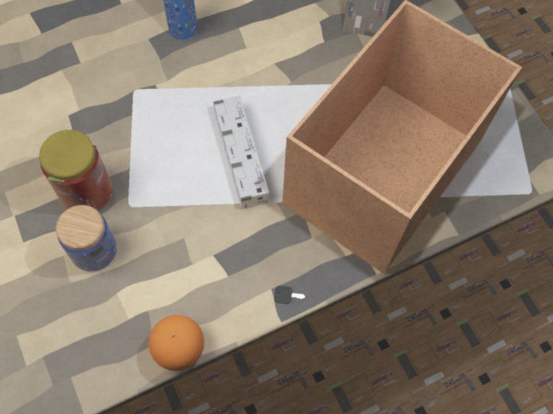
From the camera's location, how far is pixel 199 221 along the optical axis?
1.17m

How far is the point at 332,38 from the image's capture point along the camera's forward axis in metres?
1.32

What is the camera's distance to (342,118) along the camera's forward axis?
116.2 centimetres

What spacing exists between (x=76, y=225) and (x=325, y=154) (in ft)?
1.39

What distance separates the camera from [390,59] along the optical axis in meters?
1.20

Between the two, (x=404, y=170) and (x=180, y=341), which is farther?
(x=404, y=170)

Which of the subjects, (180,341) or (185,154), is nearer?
(180,341)

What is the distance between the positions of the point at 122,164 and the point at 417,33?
524 millimetres

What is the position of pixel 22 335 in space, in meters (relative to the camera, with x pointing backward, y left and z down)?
(-1.083, 0.381, 0.193)

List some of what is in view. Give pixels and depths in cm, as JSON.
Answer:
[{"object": "key", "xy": [285, 295], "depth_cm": 111.3}, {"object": "box", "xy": [241, 152], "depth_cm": 117.2}, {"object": "can", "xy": [179, 5], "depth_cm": 122.0}, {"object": "jar", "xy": [75, 170], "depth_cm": 104.7}]

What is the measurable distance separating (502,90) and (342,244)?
33.8 centimetres

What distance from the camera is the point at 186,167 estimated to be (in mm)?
1202

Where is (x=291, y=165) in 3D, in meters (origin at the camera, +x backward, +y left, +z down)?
(-1.038, -0.022, -0.060)

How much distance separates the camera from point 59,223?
41.27 inches

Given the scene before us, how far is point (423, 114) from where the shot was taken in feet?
4.10

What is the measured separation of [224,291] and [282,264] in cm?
10.1

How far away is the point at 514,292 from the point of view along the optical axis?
206.6 centimetres
